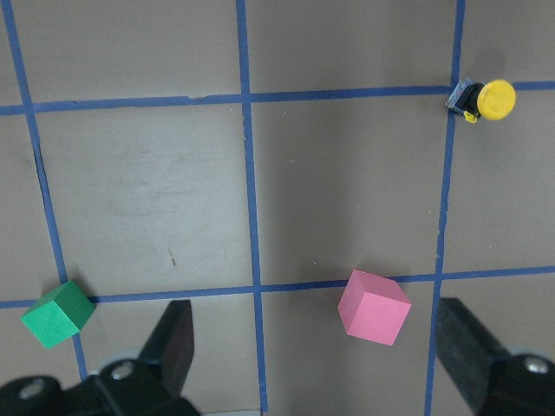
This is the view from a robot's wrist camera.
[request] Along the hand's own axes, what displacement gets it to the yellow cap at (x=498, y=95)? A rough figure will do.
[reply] 192mm right; 96mm up; 268mm forward
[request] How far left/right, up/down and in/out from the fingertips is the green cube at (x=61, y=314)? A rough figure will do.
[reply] 271mm left; 143mm down; 271mm forward
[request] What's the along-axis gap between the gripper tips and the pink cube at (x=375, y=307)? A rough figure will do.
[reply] 293mm
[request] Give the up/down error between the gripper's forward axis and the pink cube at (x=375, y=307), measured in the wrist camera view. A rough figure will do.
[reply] 141mm down
